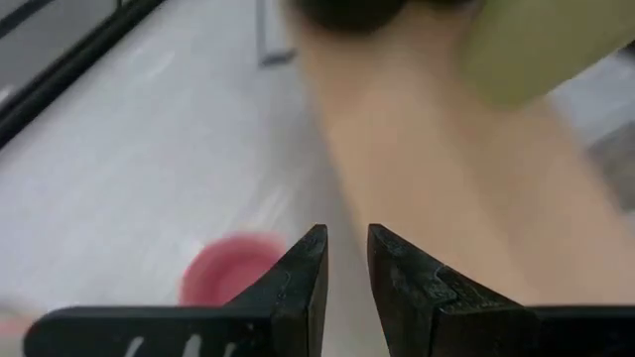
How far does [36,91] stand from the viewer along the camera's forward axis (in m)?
0.345

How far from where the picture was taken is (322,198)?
1.202 feet

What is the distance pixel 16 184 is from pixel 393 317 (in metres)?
0.408

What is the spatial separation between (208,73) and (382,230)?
37.2 centimetres

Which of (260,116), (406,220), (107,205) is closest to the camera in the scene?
(406,220)

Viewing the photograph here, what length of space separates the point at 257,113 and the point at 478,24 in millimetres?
252

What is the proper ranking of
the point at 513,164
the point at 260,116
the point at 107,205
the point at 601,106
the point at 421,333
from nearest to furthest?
1. the point at 421,333
2. the point at 513,164
3. the point at 107,205
4. the point at 260,116
5. the point at 601,106

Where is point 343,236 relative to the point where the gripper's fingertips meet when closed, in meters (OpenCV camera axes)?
(0.016, 0.042, 0.246)

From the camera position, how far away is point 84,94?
365 millimetres

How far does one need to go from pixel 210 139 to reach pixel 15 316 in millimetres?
241

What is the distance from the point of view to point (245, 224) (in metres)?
0.343

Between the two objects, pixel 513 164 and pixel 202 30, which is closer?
pixel 513 164

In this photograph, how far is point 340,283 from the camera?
1.108 feet

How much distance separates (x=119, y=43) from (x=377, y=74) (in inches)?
13.34

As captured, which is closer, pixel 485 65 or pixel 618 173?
pixel 485 65

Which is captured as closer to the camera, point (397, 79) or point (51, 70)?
point (397, 79)

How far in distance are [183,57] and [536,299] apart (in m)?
0.437

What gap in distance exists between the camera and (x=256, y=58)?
41.7cm

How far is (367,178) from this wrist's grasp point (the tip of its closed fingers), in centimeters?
11.3

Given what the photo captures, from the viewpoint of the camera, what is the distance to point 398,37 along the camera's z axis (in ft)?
0.856

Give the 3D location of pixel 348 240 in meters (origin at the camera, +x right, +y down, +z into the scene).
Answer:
(0.031, 0.065, 0.354)

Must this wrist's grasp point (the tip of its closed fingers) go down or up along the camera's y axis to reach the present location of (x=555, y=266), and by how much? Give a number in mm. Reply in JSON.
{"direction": "down", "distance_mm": 40}

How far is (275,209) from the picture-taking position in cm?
35.4

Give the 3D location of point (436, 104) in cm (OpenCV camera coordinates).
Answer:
(8.9, -5.9, 24.6)

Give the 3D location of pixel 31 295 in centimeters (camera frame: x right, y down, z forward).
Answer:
(-26.7, 10.5, 29.4)

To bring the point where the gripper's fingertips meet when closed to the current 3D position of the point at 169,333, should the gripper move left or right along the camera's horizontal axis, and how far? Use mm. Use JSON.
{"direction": "left", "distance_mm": 27}

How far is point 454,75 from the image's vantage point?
0.258 m
